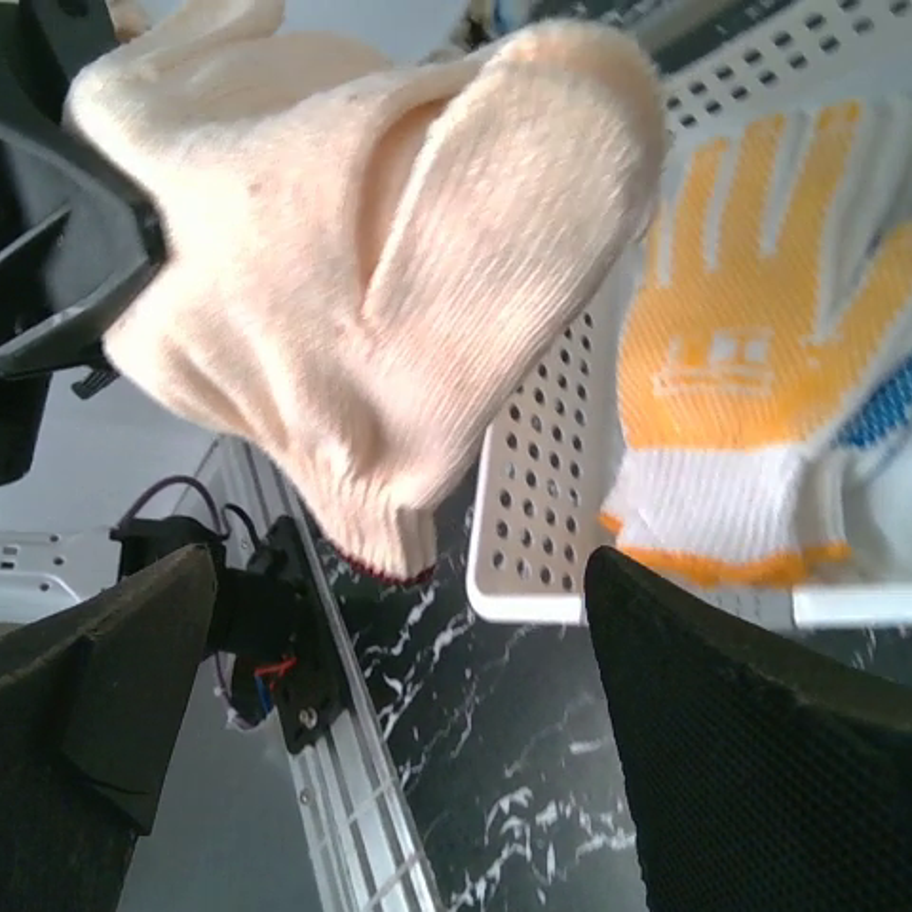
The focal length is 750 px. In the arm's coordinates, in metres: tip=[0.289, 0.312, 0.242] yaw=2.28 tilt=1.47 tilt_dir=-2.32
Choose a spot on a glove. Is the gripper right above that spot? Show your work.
Glove: at (762, 333)
Where the gripper would land: (853, 728)
Offset right in the picture ≈ 0.028 m (as if seen from straight overhead; perspective puts the point's pixel left of the landing spot)
Offset up in the picture ≈ 0.146 m
Picture right, in the arm's axes = (cos(yaw), sin(yaw)) = (cos(2.28), sin(2.28)) = (-0.651, 0.759)
Picture up, in the arm's axes = (-sin(yaw), cos(yaw)) = (-0.759, -0.651)
Move = offset right · picture right + offset up · picture up = 0.028 · (-0.651, 0.759) + 0.146 · (-0.759, -0.651) = (-0.129, -0.074) m
Goal = tip + move = (0.289, 0.312) + (-0.129, -0.074) = (0.160, 0.238) m
Length of the move = √((-0.129)² + (-0.074)²) = 0.149 m
Lined up (within 0.02 m)? 0.149 ≥ 0.02, so no
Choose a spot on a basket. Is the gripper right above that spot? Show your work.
Basket: at (551, 451)
Where the gripper would land: (853, 728)
Offset right in the picture ≈ -0.089 m
Offset up in the picture ≈ 0.148 m
Picture right, in the arm's axes = (cos(yaw), sin(yaw)) = (cos(2.28), sin(2.28)) = (-0.651, 0.759)
Picture up, in the arm's axes = (-sin(yaw), cos(yaw)) = (-0.759, -0.651)
Move = offset right · picture right + offset up · picture up = -0.089 · (-0.651, 0.759) + 0.148 · (-0.759, -0.651) = (-0.054, -0.164) m
Goal = tip + move = (0.289, 0.312) + (-0.054, -0.164) = (0.235, 0.148) m
Length of the move = √((-0.054)² + (-0.164)²) = 0.173 m
Lined up (within 0.02 m)? 0.173 ≥ 0.02, so no
